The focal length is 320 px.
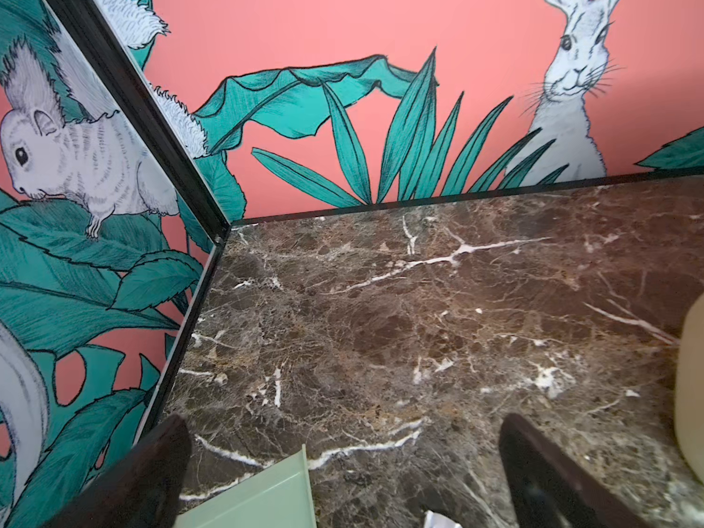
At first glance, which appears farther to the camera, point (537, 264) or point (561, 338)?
point (537, 264)

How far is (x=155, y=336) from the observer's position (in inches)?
16.90

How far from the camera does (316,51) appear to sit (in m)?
0.365

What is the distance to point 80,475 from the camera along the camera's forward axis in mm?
321

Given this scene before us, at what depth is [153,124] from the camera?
1.348 feet

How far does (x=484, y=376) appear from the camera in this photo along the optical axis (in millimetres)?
318

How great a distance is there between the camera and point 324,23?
1.134 ft

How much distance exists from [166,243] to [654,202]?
65.4cm

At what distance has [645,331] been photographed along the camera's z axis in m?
0.317

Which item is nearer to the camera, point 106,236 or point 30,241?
point 30,241

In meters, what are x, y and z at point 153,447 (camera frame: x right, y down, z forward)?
(-0.052, 0.045, 0.083)

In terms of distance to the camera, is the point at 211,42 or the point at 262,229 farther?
the point at 262,229

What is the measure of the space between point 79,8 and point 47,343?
33.2 centimetres

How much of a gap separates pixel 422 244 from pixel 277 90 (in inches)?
10.51

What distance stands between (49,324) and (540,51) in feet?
1.919

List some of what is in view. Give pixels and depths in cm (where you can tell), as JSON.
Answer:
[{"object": "pale green dustpan", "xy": [250, 506], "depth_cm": 28.5}, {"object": "white scrap", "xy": [440, 527]}]

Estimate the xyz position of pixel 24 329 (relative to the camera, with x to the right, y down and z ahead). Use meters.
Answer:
(-0.294, 0.055, 0.275)

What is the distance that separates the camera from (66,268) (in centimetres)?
31.5
